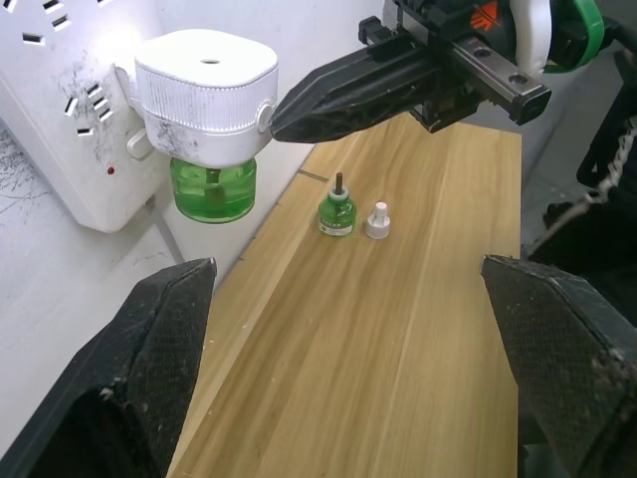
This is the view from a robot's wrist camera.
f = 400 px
Camera distance of the small white cap seen at 376,226? Answer in metres.
Answer: 0.440
how wide the green bottle seen at 336,209 is? Answer in metres.
Answer: 0.039
Range to the green bottle seen at 336,209? Answer in metres.
Answer: 0.436
Roughly how long would you say the green bottle seen at 336,209 is? Answer in metres.
Answer: 0.068
